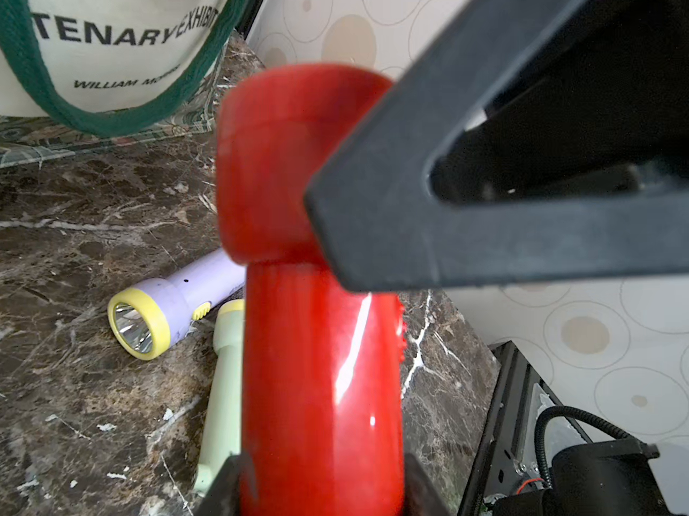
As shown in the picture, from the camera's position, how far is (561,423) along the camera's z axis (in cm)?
55.2

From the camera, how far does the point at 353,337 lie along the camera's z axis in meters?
0.067

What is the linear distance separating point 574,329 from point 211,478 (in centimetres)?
55.9

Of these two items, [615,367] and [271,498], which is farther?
[615,367]

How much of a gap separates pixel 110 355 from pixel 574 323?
603 mm

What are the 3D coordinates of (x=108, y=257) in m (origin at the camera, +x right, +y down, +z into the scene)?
(-0.180, 0.000, 0.260)

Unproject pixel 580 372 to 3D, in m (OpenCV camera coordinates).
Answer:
(0.360, 0.166, 0.579)

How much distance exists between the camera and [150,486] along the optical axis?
200 millimetres

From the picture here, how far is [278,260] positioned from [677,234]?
0.181ft

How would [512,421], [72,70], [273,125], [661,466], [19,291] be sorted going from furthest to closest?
1. [512,421]
2. [661,466]
3. [19,291]
4. [72,70]
5. [273,125]

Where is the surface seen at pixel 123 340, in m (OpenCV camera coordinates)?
(-0.149, 0.052, 0.228)

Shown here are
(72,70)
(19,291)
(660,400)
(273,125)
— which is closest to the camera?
(273,125)

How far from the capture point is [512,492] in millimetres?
389

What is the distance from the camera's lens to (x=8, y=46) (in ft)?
0.479

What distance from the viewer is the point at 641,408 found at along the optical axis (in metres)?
0.552

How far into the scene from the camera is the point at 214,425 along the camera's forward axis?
217 mm

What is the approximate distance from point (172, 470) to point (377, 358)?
0.690 feet

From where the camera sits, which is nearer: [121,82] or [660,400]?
[121,82]

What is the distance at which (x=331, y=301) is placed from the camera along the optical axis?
0.066 m

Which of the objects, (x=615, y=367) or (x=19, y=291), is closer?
(x=19, y=291)

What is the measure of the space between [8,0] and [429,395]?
1.408 feet

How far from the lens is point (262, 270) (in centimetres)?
6.7

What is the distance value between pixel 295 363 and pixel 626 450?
1.071ft
